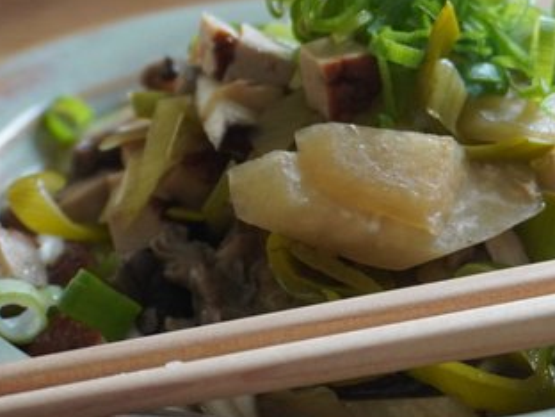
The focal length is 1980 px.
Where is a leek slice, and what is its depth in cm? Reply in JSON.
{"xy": [490, 389], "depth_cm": 35.7}
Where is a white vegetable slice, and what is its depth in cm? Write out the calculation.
Location: (370, 230)
Endpoints: (232, 202), (530, 216)
Size in pixels = √((530 − 232)² + (216 − 202)²) = 298 px
Real size ≈ 5.6 cm
Distance = focal length × real size / size in pixels = 1980 × 5.6 / 298 = 37.2 cm
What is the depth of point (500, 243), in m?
0.38
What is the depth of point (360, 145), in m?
0.37
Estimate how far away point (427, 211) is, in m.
0.37
